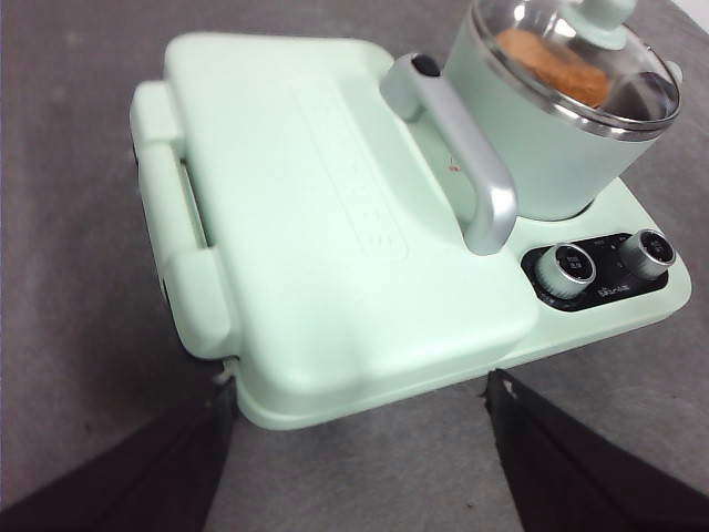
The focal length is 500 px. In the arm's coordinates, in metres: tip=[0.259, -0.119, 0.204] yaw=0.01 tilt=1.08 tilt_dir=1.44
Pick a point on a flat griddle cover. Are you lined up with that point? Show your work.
Flat griddle cover: pixel (322, 212)
Going straight down, the gripper lands: below the image
Gap right in the image ≈ -0.002 m
Gap up in the image ≈ 0.143 m
Image right, in the arm's axes = (cos(yaw), sin(yaw)) = (cos(0.01), sin(0.01)) = (1.000, 0.010)
Image up, in the arm's axes = (-sin(yaw), cos(yaw)) = (-0.010, 1.000)
Move = gap right · image right + gap up · image up = -0.002 · (1.000, 0.010) + 0.143 · (-0.010, 1.000) = (-0.003, 0.143) m
Target = tip + move = (0.259, -0.119) + (-0.003, 0.143) = (0.256, 0.024) m
Distance to move = √((-0.003)² + 0.143²) = 0.143 m
Lined up (within 0.02 m)? 0.143 ≥ 0.02, so no
